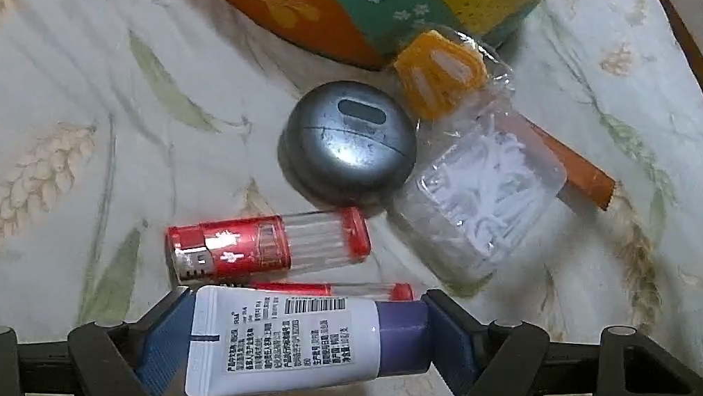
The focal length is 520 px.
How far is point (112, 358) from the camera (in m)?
0.08
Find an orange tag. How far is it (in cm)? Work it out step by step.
Location: (440, 72)
Endpoints: (413, 40), (461, 103)
Size in the image = √((461 − 413)² + (103 − 40)²) = 79 px
Actual size ≈ 4.0 cm
Depth = focal length × actual size ÷ size in the image = 520 × 4.0 ÷ 79 = 26.3 cm
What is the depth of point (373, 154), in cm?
24.1
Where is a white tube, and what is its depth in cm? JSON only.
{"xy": [287, 347], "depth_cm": 12.7}
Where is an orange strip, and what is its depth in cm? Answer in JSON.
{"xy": [579, 173], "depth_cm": 29.0}
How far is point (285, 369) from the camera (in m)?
0.12
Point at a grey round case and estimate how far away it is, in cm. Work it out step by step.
Location: (350, 145)
Endpoints: (294, 106), (402, 183)
Size in the image = √((402 − 294)² + (183 − 106)²) = 133 px
Actual size ≈ 6.3 cm
Depth = focal length × actual size ÷ size in the image = 520 × 6.3 ÷ 133 = 24.6 cm
